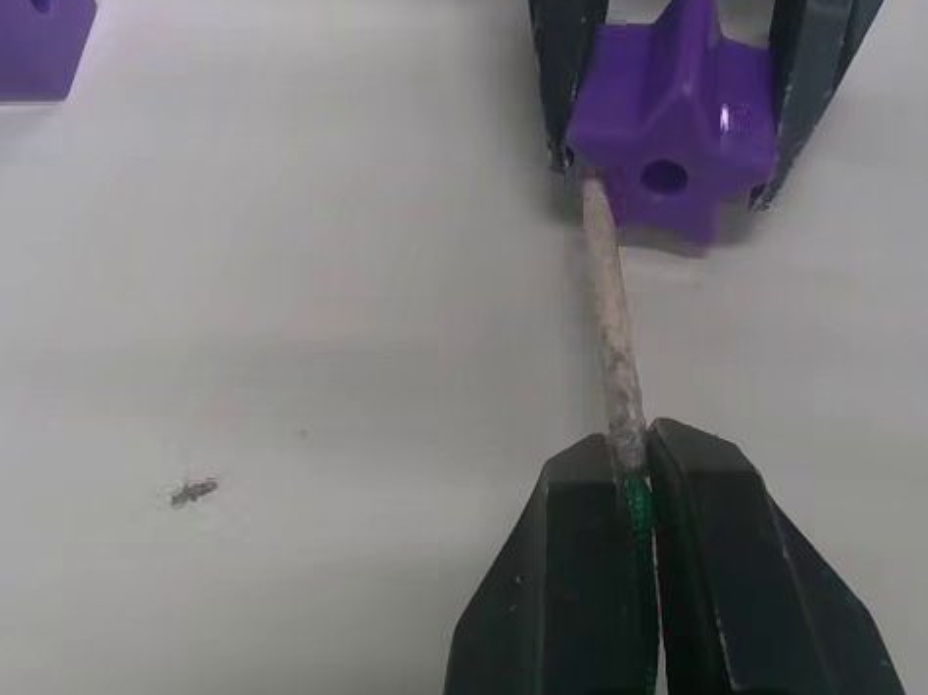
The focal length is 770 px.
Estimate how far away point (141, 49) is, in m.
0.157
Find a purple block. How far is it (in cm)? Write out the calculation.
Location: (674, 126)
Edge pixels: (601, 169), (771, 60)
Size in the image = √((771 − 601)² + (169 − 60)²) = 202 px
Actual size ≈ 3.1 cm
Depth = focal length × actual size / size in the image = 770 × 3.1 / 202 = 11.8 cm
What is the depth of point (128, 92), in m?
0.152
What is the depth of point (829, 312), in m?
0.124
